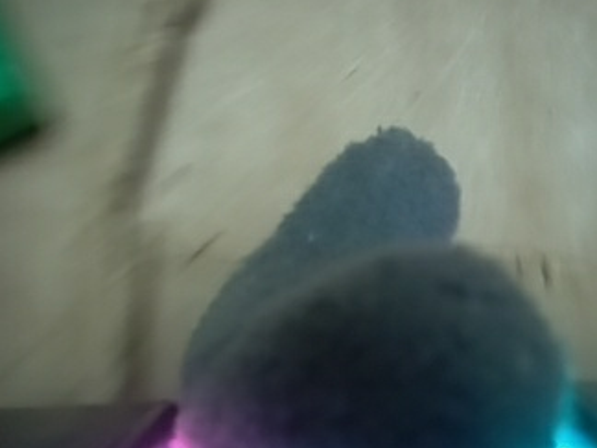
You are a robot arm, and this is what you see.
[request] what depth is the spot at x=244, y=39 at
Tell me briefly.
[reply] Close to 9.2cm.
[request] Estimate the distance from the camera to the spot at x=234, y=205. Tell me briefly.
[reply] About 9.2cm from the camera.
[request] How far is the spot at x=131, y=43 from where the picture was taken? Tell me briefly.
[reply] 9.1cm, roughly.
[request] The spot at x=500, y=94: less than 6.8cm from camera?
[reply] no
